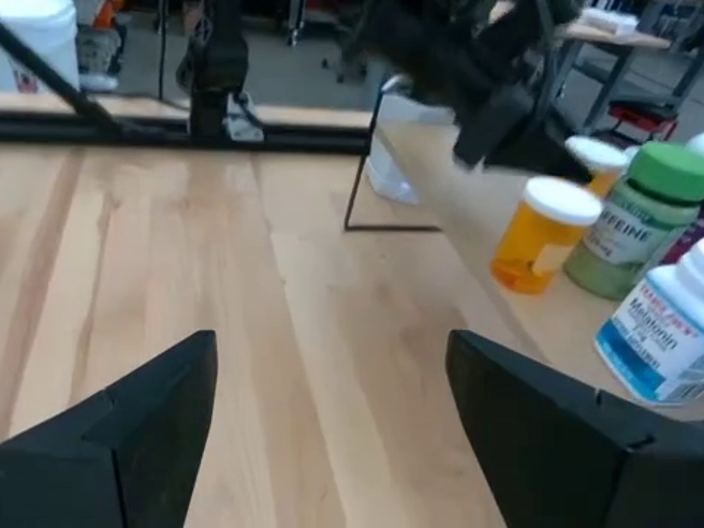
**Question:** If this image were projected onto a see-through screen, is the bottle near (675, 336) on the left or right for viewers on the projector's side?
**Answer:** right

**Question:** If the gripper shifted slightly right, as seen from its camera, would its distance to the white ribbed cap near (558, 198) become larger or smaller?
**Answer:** smaller

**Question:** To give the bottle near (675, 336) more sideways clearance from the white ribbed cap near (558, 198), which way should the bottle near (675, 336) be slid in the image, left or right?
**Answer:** right

